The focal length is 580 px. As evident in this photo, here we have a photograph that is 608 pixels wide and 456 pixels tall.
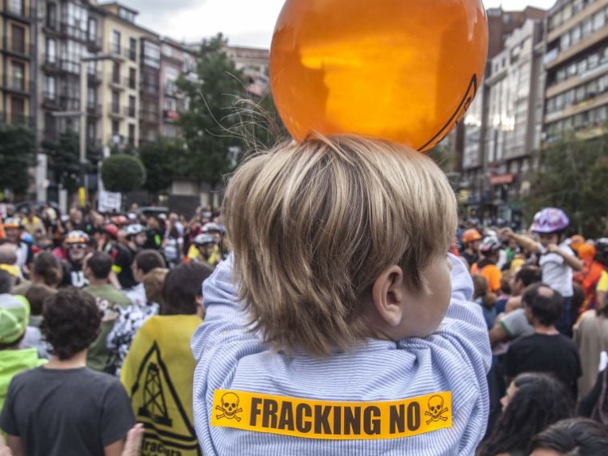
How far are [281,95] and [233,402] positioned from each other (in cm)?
69

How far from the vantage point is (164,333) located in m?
3.12

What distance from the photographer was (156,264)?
21.0 feet

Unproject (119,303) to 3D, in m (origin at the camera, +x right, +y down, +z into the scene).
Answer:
(-1.49, 0.62, 4.90)

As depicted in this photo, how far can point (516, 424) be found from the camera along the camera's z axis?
2510 mm

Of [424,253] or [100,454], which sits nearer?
[424,253]

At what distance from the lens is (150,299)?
464 centimetres

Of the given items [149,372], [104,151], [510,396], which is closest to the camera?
[510,396]

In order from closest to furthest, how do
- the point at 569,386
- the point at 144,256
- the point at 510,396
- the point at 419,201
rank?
the point at 419,201 < the point at 510,396 < the point at 569,386 < the point at 144,256

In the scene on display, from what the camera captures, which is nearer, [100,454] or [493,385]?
[100,454]

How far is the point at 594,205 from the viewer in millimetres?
25240

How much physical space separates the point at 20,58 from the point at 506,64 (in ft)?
158

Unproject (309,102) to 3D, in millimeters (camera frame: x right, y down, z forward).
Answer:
(15, -271, 1270)

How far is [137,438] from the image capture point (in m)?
1.61

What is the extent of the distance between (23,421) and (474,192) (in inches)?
2804

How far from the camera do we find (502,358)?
4544 millimetres

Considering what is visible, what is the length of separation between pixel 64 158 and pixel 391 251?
5222 centimetres

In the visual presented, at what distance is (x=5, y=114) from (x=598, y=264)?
161 feet

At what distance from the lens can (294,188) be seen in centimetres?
96

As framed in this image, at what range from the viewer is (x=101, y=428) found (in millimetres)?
2672

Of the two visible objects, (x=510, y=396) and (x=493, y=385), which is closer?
(x=510, y=396)

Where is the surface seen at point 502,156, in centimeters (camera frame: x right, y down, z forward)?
(2240, -800, 6394)

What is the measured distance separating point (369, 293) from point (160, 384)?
2.34m
